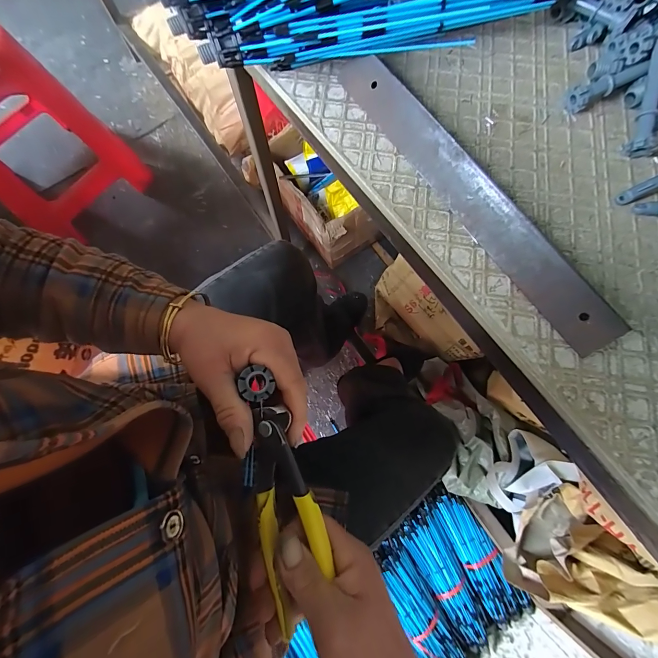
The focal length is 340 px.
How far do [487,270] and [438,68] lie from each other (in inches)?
8.24

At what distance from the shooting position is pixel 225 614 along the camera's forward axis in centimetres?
28.6

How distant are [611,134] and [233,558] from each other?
50.7 cm

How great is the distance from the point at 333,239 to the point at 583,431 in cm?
77.2

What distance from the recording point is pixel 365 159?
0.975 ft

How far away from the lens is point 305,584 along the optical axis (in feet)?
0.663

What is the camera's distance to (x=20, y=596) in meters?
0.125

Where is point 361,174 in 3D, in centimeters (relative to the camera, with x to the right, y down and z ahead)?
(2.8, -13.5, 29.5)

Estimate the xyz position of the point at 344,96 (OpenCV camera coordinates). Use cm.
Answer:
(1.4, -21.6, 31.5)

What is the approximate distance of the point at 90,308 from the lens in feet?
0.851

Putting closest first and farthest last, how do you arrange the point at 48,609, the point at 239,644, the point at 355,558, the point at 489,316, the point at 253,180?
the point at 48,609 < the point at 355,558 < the point at 489,316 < the point at 239,644 < the point at 253,180

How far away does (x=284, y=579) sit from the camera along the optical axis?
0.666 feet

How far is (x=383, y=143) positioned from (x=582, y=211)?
0.177 meters

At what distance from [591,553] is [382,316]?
0.689m

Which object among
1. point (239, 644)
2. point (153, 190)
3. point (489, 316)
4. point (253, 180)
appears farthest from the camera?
point (153, 190)

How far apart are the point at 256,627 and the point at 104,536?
0.249 meters

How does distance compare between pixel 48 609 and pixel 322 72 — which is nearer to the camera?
pixel 48 609

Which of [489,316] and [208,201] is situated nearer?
[489,316]

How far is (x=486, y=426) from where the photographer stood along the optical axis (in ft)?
2.750

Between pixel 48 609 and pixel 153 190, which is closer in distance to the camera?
pixel 48 609

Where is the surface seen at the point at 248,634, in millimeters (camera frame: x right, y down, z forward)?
(-74, 281, 312)

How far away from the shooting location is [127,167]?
1085 mm

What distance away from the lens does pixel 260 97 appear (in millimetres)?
819
